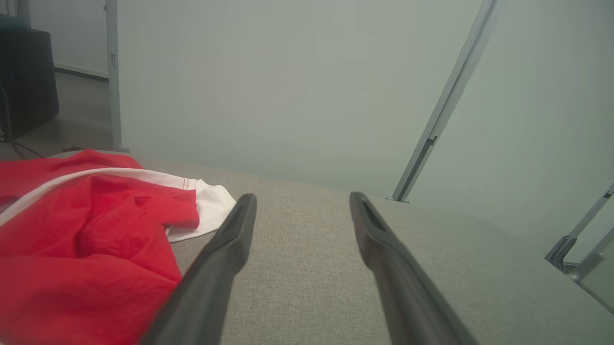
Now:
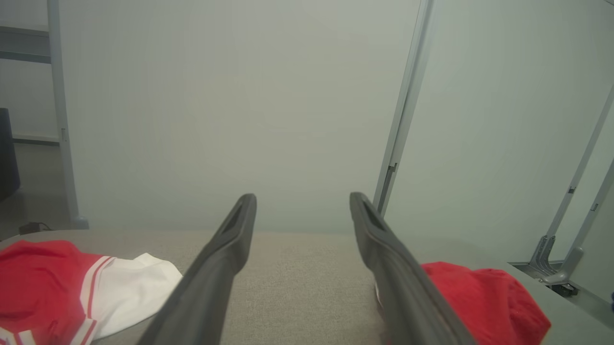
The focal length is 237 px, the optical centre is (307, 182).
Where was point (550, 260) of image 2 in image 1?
[565, 261]
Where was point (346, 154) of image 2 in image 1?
[386, 119]
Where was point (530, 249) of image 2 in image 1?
[550, 247]
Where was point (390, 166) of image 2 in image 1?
[429, 139]
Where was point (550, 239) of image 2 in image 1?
[571, 240]
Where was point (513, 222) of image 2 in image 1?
[539, 216]
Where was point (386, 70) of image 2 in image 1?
[447, 33]
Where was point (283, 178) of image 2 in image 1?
[319, 134]
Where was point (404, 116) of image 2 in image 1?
[455, 87]
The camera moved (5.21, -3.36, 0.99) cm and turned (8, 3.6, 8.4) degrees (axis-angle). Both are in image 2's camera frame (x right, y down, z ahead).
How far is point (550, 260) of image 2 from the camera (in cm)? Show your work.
Same point in image 1: (565, 261)
Lens distortion: too large to triangulate
Estimated depth ~ 110.9 cm
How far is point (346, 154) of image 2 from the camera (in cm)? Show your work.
Same point in image 1: (386, 119)
Lens distortion: small
Without the rotation = (386, 119) rotated by (-8, -3.6, -8.4) degrees = (361, 145)
Disparity in x = 361 - 346 = 15 px
Pixels from centre = 361 - 307 = 54 px
Depth = (focal length * move right - pixels from centre * move ahead) / disparity = (237 * 5.21 - 54 * 0.99) / 15 = (1234.77 - 53.46) / 15 = 1181.31 / 15 = 78.8 cm
